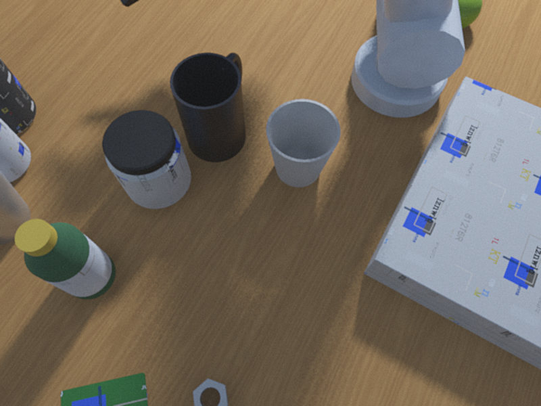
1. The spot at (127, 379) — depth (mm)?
~447 millimetres
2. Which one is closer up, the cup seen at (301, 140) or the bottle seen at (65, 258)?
the bottle
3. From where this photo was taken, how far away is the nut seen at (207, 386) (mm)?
~430 millimetres
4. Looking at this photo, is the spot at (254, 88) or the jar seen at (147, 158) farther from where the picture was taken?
the spot at (254, 88)
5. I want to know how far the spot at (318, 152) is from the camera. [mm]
~542 millimetres
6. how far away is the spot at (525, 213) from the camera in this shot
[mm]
~467 millimetres
